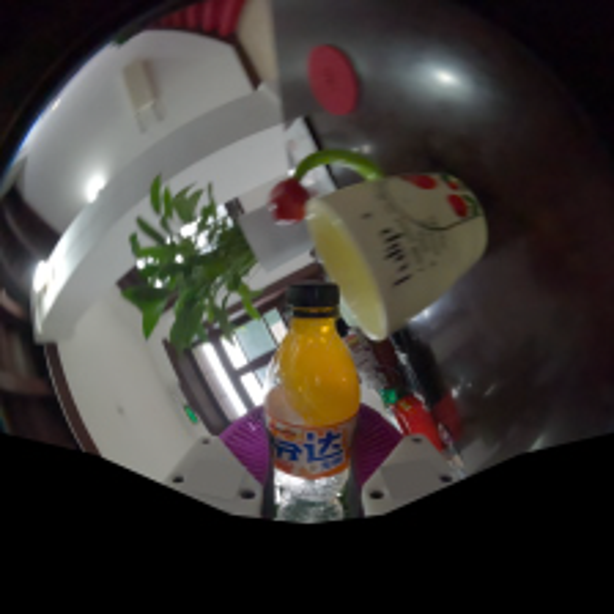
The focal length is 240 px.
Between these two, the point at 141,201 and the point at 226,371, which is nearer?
the point at 141,201

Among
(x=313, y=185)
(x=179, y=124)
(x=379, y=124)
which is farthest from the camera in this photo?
(x=179, y=124)

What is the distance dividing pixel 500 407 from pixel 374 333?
17.4cm

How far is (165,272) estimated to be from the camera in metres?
0.554

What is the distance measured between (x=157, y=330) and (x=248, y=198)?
7.945 feet

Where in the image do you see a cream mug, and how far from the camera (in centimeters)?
[404, 242], 10.3 centimeters

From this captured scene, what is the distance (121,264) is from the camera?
1138 mm

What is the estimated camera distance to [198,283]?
553 mm

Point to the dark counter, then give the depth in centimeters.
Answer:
(508, 330), 13.0 centimeters

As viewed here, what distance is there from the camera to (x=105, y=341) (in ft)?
7.198

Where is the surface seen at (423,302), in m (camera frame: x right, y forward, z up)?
(0.062, 0.120, 0.002)

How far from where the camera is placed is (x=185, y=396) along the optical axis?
125.71 inches

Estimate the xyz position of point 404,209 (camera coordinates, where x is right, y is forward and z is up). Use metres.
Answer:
(0.048, 0.106, 0.048)

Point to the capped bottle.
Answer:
(313, 398)

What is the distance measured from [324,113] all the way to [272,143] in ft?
3.299

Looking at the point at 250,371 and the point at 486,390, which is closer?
the point at 486,390

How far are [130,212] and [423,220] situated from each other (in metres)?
1.269

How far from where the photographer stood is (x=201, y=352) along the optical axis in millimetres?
3612

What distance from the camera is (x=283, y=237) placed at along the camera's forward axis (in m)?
0.503

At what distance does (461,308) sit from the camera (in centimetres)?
18.6
